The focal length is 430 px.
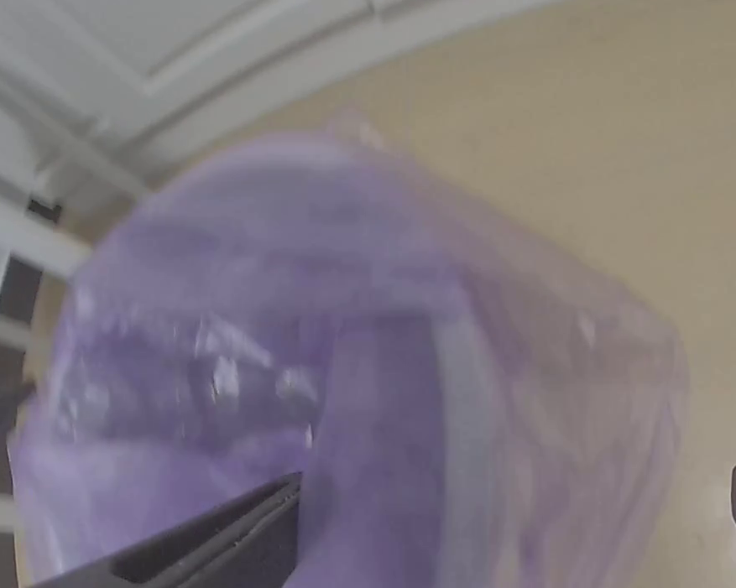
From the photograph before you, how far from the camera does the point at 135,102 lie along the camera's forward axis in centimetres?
61.8

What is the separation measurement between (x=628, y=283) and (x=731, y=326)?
0.277 feet

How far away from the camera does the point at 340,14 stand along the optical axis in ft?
1.570

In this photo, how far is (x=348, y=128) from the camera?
534 mm

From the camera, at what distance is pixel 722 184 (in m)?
0.263

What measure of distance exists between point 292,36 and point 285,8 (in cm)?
4.0

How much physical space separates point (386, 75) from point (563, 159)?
0.957 feet

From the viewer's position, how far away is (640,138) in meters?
0.316

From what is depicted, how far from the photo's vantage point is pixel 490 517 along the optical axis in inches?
3.02

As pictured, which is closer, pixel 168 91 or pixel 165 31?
pixel 165 31

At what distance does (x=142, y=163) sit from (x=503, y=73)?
2.109 feet

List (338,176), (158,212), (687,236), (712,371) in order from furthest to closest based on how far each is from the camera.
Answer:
1. (687,236)
2. (712,371)
3. (158,212)
4. (338,176)

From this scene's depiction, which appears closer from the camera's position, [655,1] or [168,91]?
[655,1]

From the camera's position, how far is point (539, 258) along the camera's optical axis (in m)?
0.328

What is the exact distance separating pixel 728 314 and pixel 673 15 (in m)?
0.346

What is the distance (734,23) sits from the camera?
0.290 meters

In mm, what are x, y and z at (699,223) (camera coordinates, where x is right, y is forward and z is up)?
(252, 267, 54)

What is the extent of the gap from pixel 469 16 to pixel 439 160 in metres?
0.212

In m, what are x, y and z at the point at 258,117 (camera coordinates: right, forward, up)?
(-0.180, 0.664, 0.263)

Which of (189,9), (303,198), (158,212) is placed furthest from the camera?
(189,9)

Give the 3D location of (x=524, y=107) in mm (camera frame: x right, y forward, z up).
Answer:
(151, 398, 191)

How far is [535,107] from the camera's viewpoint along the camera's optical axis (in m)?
0.391

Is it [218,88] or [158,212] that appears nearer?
[158,212]
